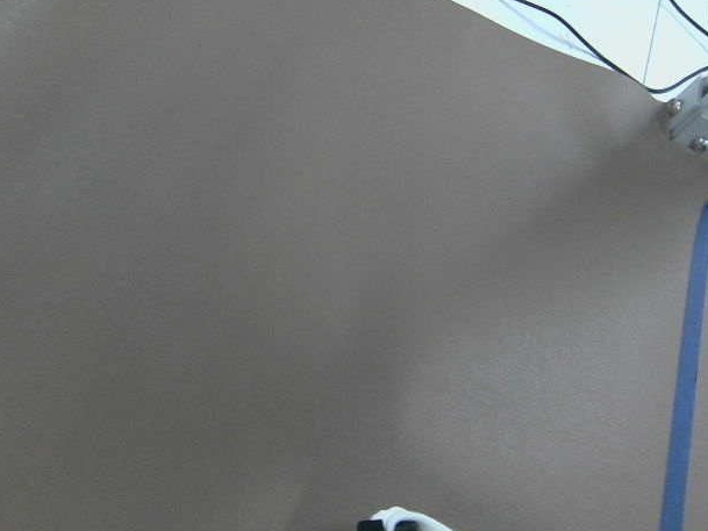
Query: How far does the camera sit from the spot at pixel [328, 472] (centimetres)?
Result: Maybe 19.8 cm.
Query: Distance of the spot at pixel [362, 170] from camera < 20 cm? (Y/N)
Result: N.
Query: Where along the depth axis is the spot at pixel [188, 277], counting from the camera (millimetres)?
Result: 218 mm.
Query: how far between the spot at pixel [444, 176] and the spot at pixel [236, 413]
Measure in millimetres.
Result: Somewhere around 149 mm.
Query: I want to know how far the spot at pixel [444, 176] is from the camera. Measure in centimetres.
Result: Close to 26.8 cm.
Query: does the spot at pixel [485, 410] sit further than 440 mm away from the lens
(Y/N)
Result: N.
